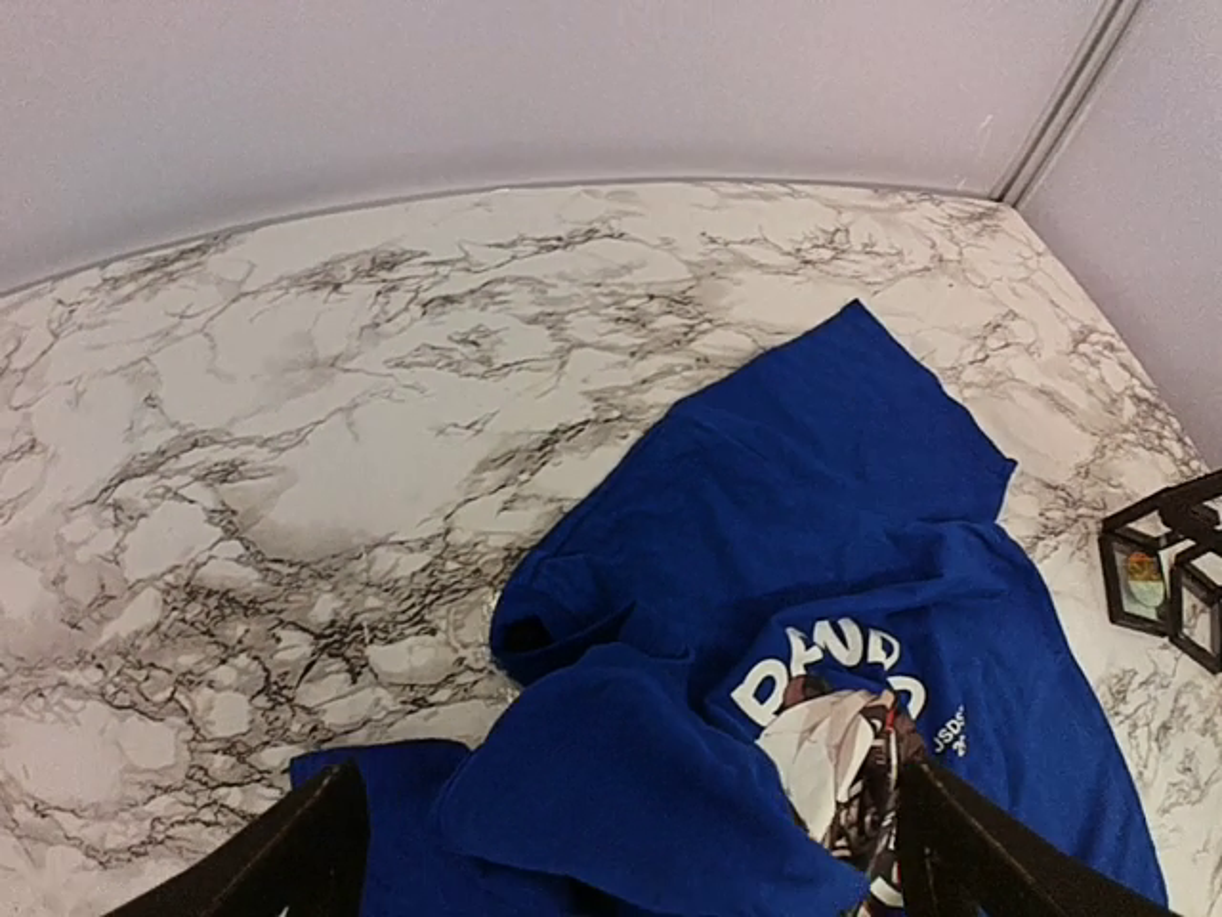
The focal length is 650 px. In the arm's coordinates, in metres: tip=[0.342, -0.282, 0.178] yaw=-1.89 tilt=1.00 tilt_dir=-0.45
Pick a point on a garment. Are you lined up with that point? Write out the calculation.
Garment: pixel (634, 765)
Where the gripper would land, going straight down: (564, 817)
Gap right in the image: about 0.021 m
Gap up in the image: about 0.016 m
Image right, in the arm's axes = (cos(yaw), sin(yaw)) = (cos(-1.89), sin(-1.89)) = (-0.314, -0.949)
Image up, in the arm's axes = (-sin(yaw), cos(yaw)) = (0.949, -0.314)
Move = gap right * image right + gap up * image up = 0.021 * (-0.314, -0.949) + 0.016 * (0.949, -0.314) = (0.009, -0.025) m
New position = tip + move = (0.342, -0.282) + (0.009, -0.025) = (0.351, -0.307) m
Length of the move = sqrt(0.009^2 + (-0.025)^2) = 0.027 m
Lined up (within 0.02 m)? 0.027 >= 0.02, so no
